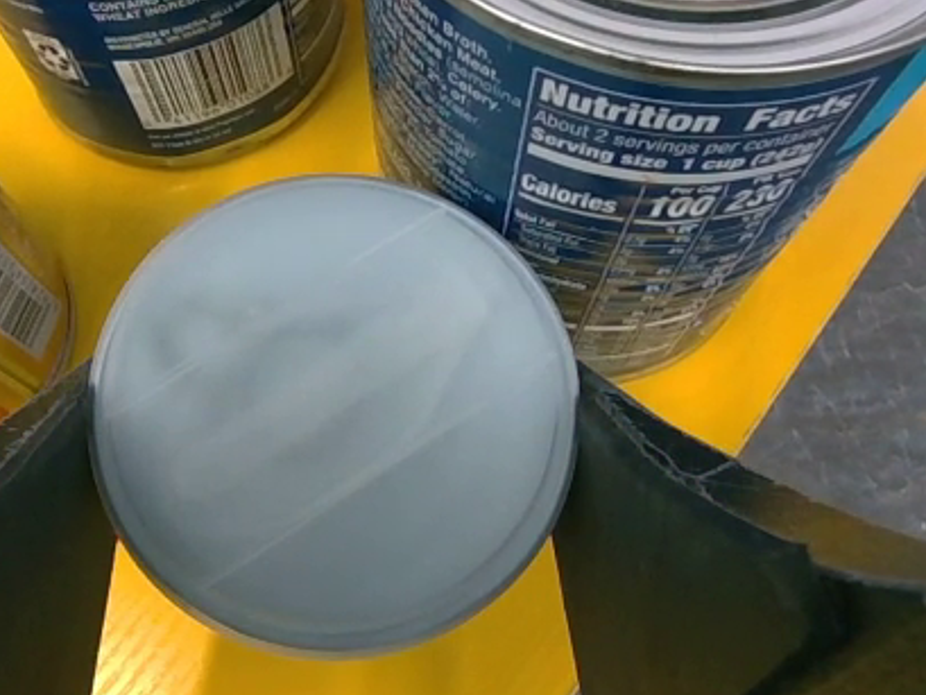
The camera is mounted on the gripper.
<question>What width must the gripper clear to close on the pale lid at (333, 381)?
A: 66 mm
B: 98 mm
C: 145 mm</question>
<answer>A: 66 mm</answer>
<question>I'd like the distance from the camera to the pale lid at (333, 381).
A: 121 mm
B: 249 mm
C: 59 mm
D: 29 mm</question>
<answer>A: 121 mm</answer>
